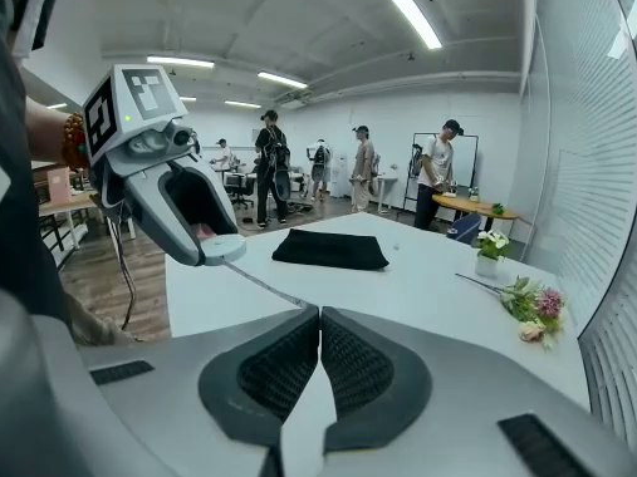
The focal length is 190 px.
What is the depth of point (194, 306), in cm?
33.1
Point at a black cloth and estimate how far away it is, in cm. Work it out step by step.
Position in the image: (304, 247)
Edge pixels: (280, 245), (382, 254)
Span in the image = sqrt((382 - 280)^2 + (254 - 245)^2) = 102 px
True span ≈ 33.9 cm
Distance from the camera = focal length * true span / span in the image = 190 * 33.9 / 102 = 63.1 cm
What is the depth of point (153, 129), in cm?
13.5
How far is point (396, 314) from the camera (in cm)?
36.0
